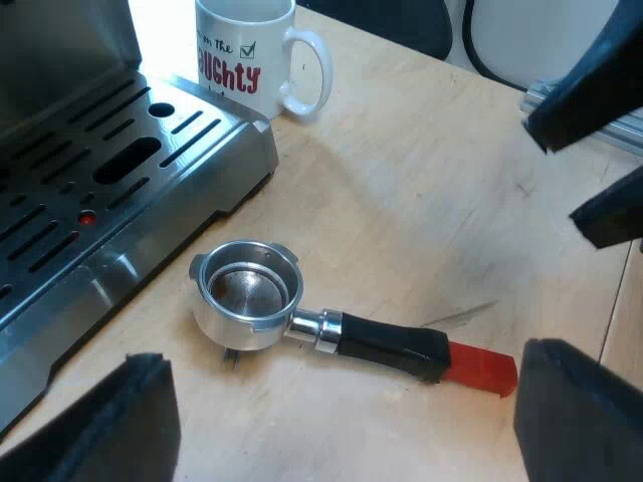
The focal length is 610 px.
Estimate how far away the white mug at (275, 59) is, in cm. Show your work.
Real size: about 11.1 cm
Edges: (198, 59), (331, 59)
Size in pixels = 331 - 198 = 133 px
Distance = focal length * real size / size in pixels = 610 * 11.1 / 133 = 50.9 cm
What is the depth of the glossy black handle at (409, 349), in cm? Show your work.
Real size: about 6.8 cm
Edges: (342, 333), (450, 360)
Size in pixels = sqrt((450 - 342)^2 + (360 - 333)^2) = 111 px
Distance = focal length * real size / size in pixels = 610 * 6.8 / 111 = 37.4 cm
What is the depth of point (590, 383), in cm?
9.5
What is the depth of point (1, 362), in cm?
30.2
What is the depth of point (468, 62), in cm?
149.8
